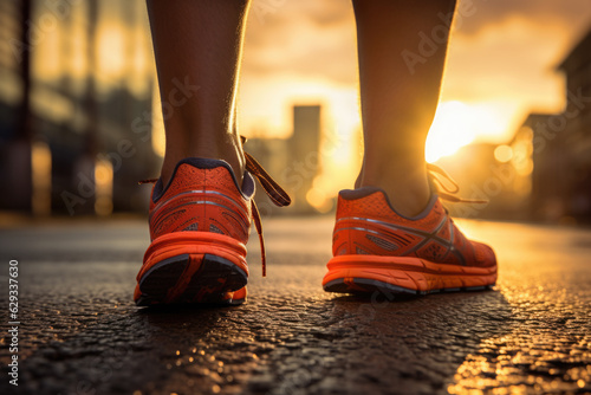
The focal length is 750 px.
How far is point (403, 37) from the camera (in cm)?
69.0
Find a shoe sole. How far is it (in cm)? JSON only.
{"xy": [403, 276], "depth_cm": 66.9}
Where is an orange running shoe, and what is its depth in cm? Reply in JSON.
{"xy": [403, 247], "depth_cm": 68.4}
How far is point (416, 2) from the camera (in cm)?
68.5
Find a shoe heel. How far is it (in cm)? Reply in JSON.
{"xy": [190, 280], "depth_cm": 58.3}
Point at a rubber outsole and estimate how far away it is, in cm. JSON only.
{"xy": [387, 287], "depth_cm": 65.3}
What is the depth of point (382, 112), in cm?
70.1
